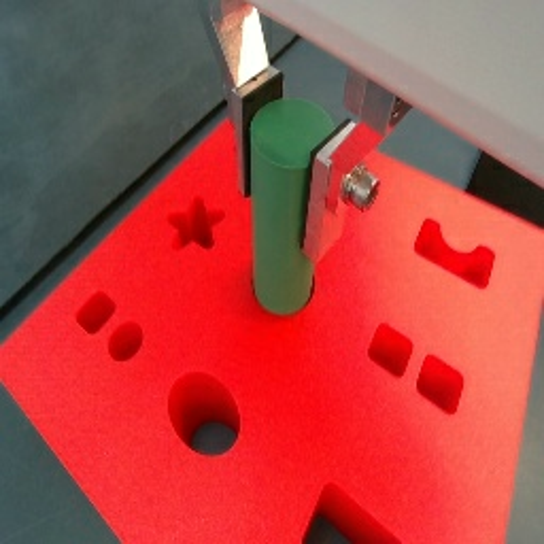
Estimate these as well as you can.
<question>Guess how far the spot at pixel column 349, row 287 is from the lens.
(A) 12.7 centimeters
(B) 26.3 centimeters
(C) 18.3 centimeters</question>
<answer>C</answer>
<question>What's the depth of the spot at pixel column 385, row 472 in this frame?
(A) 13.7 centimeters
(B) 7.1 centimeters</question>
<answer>A</answer>
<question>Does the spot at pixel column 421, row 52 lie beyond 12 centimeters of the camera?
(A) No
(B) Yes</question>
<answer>A</answer>
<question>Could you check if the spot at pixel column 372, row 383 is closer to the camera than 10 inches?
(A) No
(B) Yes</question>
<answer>B</answer>
